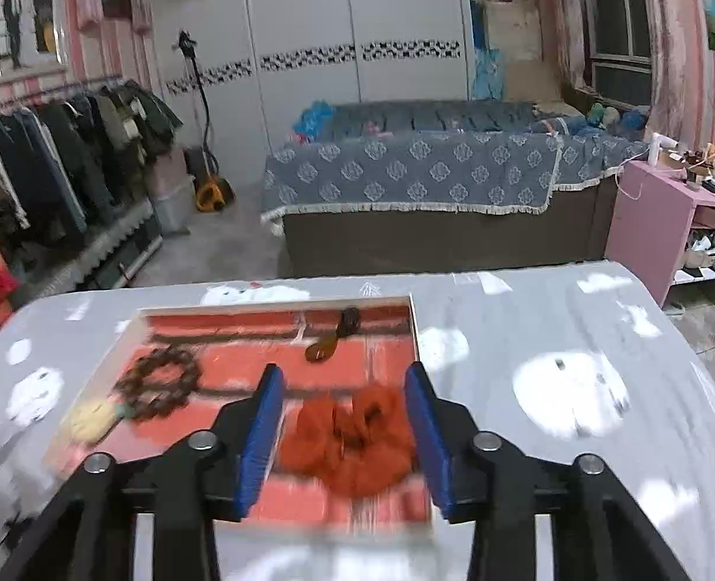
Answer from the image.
Q: Depth order question: does the point at <250, 195> come after the point at <292, 150> going away from the camera? Answer yes or no.
A: Yes.
Q: Tell me the distance from the camera to the point at <478, 148>. Measure in centimetres. No need to be exact. Tell me briefly.
A: It's about 133 cm away.
Q: Is the point at <551, 470> located more distant from the camera compared to the point at <86, 29>? Answer yes or no.
A: No.
Q: Depth reading at the point at <188, 271>, in centimetres? No need to be exact. Tell me briefly.
A: It's roughly 210 cm from the lens.
Q: Depth to the point at <558, 450>, please. Measure in centimetres. No need to be exact. Tell me briefly.
A: The depth is 23 cm.
